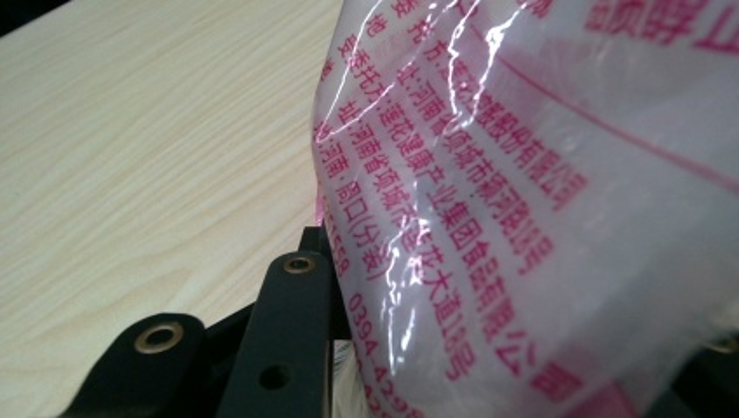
> Which is further into the scene, point <68, 363> or point <717, 364>?
Point <68, 363>.
> What's the z-distance of point <318, 291> from the camera?
About 3 in.
> Distance of point <635, 389> from the lens?
About 2 in.
> At what distance from the camera does point <300, 138> appear?
About 7 in.
